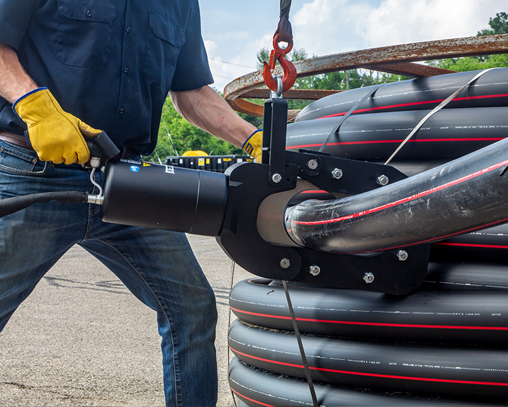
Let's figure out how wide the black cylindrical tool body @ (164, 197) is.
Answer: 0.2m
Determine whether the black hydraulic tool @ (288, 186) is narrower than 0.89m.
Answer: Yes
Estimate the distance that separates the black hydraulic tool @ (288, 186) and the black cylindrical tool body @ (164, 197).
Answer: 0.4m
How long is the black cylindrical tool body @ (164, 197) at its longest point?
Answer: 0.4m
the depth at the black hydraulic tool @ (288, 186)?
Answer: 2.6m
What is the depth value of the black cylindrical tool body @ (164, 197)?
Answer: 2.5m
